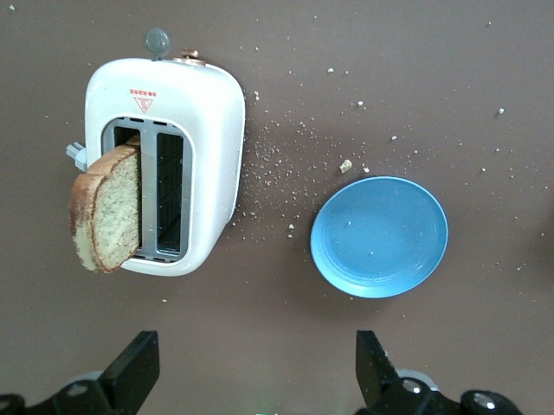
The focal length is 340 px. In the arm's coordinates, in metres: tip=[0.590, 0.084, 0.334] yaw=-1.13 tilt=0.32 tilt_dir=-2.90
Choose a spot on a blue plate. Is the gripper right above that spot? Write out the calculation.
Blue plate: pixel (379, 233)
Where the gripper would land: (287, 162)
Error right in the picture ≈ 0.138 m
Error up in the picture ≈ -0.109 m
Picture right, in the arm's axes = (cos(yaw), sin(yaw)) = (cos(-1.13), sin(-1.13)) = (0.427, -0.904)
Picture up, in the arm's axes = (-sin(yaw), cos(yaw)) = (0.904, 0.427)
Move = error right × picture right + error up × picture up = 0.138 × (0.427, -0.904) + (-0.109) × (0.904, 0.427) = (-0.040, -0.171) m
Target = tip + move = (0.590, 0.084) + (-0.040, -0.171) = (0.550, -0.087) m
Length of the move = √((-0.040)² + (-0.171)²) = 0.176 m
Lined up (within 0.02 m)? 0.176 ≥ 0.02, so no
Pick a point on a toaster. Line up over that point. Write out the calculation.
Toaster: pixel (182, 103)
Where the gripper would land: (287, 162)
Error right in the picture ≈ -0.086 m
Error up in the picture ≈ 0.096 m
Picture right, in the arm's axes = (cos(yaw), sin(yaw)) = (cos(-1.13), sin(-1.13)) = (0.427, -0.904)
Picture up, in the arm's axes = (-sin(yaw), cos(yaw)) = (0.904, 0.427)
Move = error right × picture right + error up × picture up = -0.086 × (0.427, -0.904) + 0.096 × (0.904, 0.427) = (0.050, 0.119) m
Target = tip + move = (0.590, 0.084) + (0.050, 0.119) = (0.640, 0.203) m
Length of the move = √(0.050² + 0.119²) = 0.129 m
Lined up before the move (within 0.02 m)? 0.129 ≥ 0.02, so no
